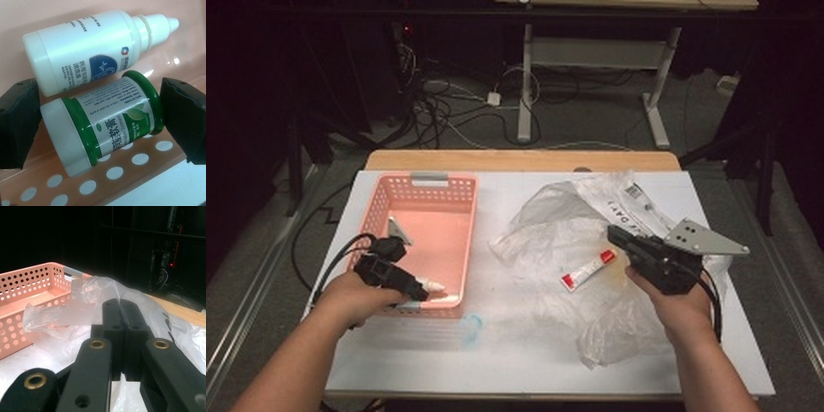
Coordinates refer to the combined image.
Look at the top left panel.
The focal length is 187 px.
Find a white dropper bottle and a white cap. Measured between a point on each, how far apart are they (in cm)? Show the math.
White dropper bottle: at (93, 49), depth: about 8.2 cm
White cap: at (67, 138), depth: about 8.1 cm
Difference in the image plane: about 4.1 cm
Depth difference = 8.2 - 8.1 = 0.1 cm
Distance = sqrt(difference in the image plane^2 + depth difference^2) = sqrt(4.1^2 + 0.1^2) = 4.1 cm
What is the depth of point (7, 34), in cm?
9.7
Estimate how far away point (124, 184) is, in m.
0.088
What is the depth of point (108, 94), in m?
0.091
